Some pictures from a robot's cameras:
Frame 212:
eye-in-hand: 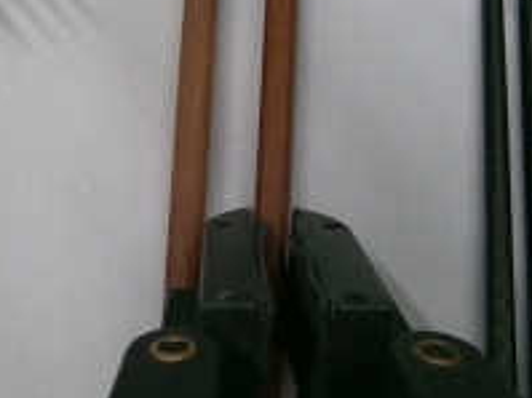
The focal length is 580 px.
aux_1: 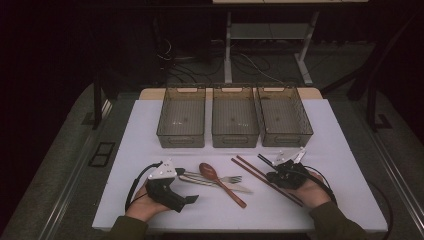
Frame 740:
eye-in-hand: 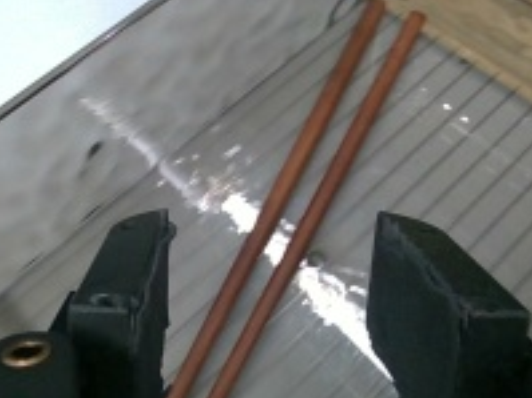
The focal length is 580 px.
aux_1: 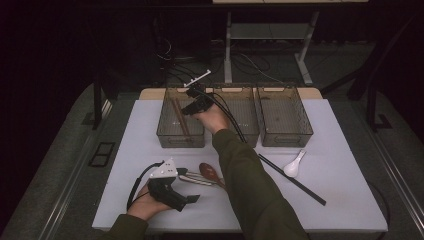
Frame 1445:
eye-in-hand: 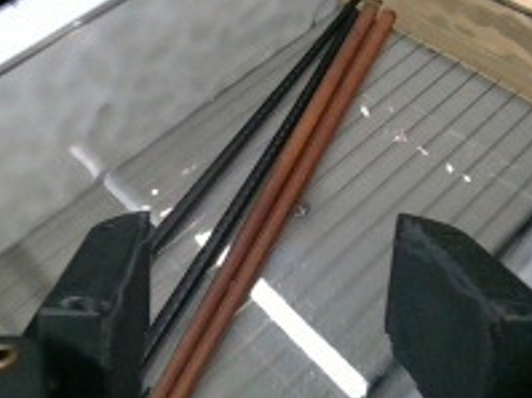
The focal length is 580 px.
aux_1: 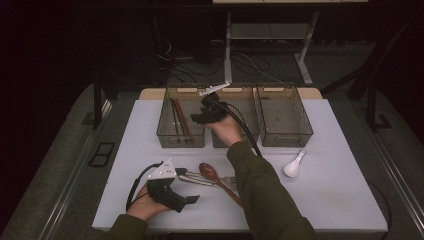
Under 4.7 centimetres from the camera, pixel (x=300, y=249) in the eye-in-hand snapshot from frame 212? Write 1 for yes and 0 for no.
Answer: 0
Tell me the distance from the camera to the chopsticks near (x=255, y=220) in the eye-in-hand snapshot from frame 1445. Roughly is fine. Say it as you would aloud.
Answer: Twenty-three centimetres
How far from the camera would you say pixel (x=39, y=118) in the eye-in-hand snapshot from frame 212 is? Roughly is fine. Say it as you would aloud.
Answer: Twelve centimetres
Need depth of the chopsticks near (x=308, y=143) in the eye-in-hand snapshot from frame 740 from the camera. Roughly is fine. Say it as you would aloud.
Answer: Twenty-three centimetres
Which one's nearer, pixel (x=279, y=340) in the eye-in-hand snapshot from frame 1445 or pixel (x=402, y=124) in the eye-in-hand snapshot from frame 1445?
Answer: Pixel (x=279, y=340) in the eye-in-hand snapshot from frame 1445
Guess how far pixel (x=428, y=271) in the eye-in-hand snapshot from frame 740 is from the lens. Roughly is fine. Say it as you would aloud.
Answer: Eight centimetres
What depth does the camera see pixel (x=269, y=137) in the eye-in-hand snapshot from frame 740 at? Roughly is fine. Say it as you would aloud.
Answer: Twenty-four centimetres
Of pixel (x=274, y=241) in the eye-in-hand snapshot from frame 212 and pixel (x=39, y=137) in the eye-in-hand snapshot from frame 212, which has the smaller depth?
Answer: Pixel (x=274, y=241) in the eye-in-hand snapshot from frame 212
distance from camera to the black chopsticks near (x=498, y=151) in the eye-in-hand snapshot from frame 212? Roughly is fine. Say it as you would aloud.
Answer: Twelve centimetres
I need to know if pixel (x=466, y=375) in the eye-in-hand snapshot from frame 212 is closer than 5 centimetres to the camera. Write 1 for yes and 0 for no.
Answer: 0
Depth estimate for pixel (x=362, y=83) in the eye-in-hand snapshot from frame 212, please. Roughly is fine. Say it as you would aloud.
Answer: Thirteen centimetres
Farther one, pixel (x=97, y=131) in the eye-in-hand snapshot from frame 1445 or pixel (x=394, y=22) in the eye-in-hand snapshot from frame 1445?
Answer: Pixel (x=394, y=22) in the eye-in-hand snapshot from frame 1445
